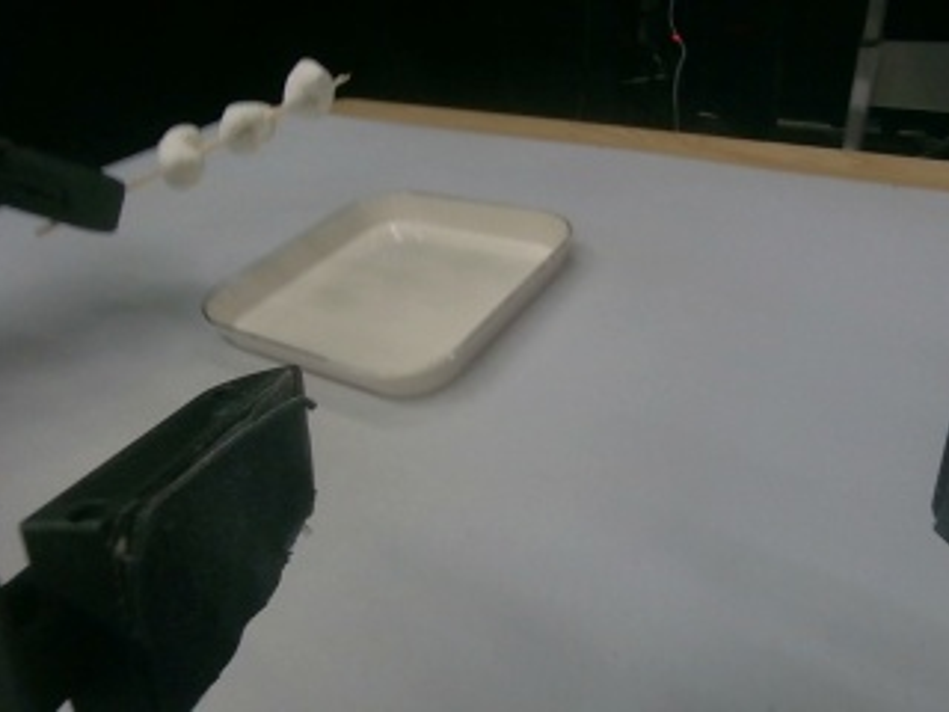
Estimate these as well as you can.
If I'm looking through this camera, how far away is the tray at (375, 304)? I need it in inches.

13.0 in.

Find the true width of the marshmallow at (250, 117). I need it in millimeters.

23 mm.

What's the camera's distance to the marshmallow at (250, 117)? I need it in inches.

11.3 in.

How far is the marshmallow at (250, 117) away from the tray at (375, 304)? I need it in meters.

0.101 m.

